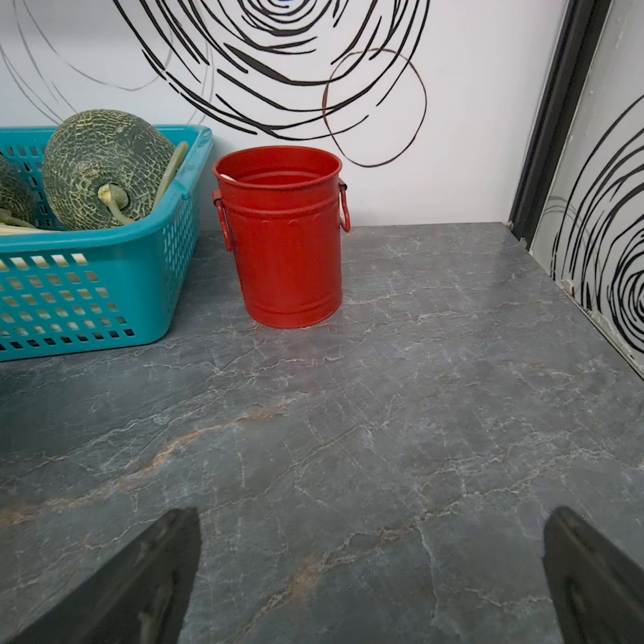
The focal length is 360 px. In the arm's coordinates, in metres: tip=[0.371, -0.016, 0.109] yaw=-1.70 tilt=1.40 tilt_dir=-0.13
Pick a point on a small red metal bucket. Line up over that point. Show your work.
Small red metal bucket: at (290, 239)
Where the gripper would land: below the image
Gap right in the image ≈ -0.062 m
Gap up in the image ≈ 0.200 m
Image right, in the arm's axes = (cos(yaw), sin(yaw)) = (cos(-1.70), sin(-1.70)) = (-0.129, -0.992)
Image up, in the arm's axes = (-sin(yaw), cos(yaw)) = (0.992, -0.129)
Move = gap right · image right + gap up · image up = -0.062 · (-0.129, -0.992) + 0.200 · (0.992, -0.129) = (0.206, 0.036) m
New position = tip + move = (0.371, -0.016) + (0.206, 0.036) = (0.577, 0.020) m
Distance to move = √(0.206² + 0.036²) = 0.209 m
Already lined up (within 0.02 m)? 0.209 ≥ 0.02, so no
